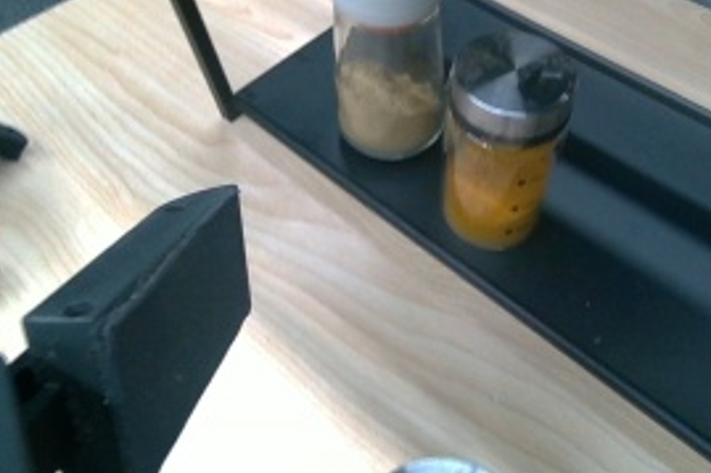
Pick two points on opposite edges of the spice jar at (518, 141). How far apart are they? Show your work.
Real span ≈ 5.2 cm
Endpoints: (445, 134), (558, 145)
Apparent span = √((558 − 445)² + (145 − 134)²) = 114 px
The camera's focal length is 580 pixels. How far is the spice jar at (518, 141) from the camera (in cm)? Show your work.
Distance = focal length × real span ÷ apparent span = 580 × 5.2 ÷ 114 = 26.5 cm
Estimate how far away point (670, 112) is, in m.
0.39
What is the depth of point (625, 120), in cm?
37.9
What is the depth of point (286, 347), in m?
0.29
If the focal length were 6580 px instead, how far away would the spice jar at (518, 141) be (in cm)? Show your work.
Distance = focal length × real span ÷ apparent span = 6580 × 5.2 ÷ 114 = 300.1 cm
